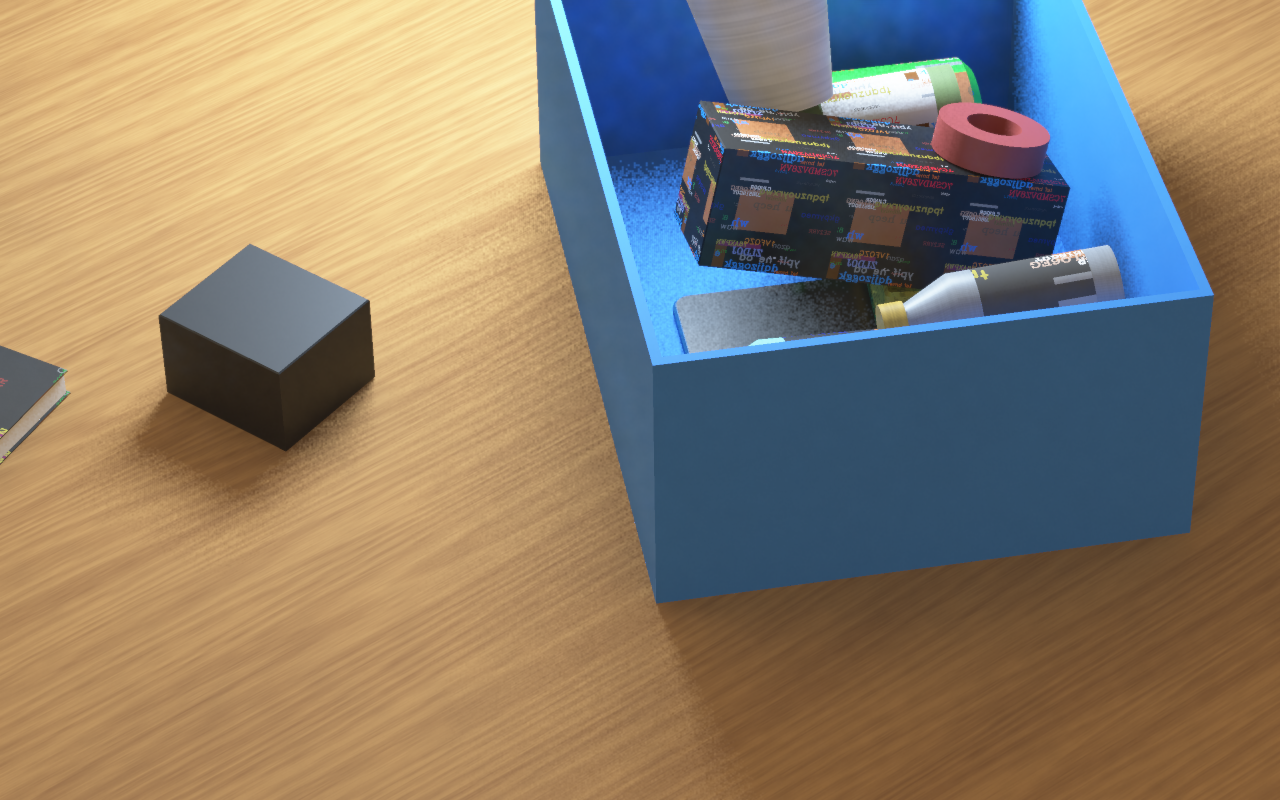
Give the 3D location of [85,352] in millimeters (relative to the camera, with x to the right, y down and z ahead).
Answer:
(-324, -28, 2414)

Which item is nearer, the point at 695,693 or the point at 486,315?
the point at 695,693

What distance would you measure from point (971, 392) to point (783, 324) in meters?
0.242

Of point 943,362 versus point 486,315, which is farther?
point 486,315

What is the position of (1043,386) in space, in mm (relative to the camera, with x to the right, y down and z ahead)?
(214, -7, 2194)

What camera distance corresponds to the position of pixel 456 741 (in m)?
2.170

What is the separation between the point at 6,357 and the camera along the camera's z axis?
2384 mm

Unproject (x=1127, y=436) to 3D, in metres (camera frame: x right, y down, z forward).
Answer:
(0.263, 0.020, 2.229)

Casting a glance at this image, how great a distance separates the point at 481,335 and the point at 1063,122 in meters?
0.365

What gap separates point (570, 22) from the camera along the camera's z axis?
2.474 meters

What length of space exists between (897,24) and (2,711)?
71.2cm

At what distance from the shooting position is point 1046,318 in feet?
7.098

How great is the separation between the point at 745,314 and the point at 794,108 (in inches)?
5.29

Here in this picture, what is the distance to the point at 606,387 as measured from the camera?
2350 mm

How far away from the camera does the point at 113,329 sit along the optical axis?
2430mm

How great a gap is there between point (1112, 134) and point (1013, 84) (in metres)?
0.237

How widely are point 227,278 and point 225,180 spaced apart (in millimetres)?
179

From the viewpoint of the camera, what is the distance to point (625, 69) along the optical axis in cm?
250.4

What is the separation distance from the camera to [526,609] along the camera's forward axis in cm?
224.5

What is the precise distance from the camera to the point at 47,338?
95.45 inches
